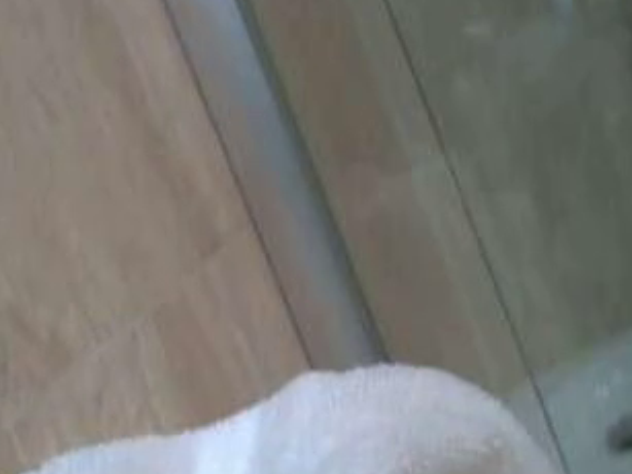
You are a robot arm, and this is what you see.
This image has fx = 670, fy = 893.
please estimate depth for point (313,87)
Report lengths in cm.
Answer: 47.6 cm
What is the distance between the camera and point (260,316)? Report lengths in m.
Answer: 0.410 m
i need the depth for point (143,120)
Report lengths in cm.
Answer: 36.0 cm
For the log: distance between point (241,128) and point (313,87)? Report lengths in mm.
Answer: 59 mm
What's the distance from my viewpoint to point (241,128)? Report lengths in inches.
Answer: 17.7 in
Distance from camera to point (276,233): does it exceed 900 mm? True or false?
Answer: false
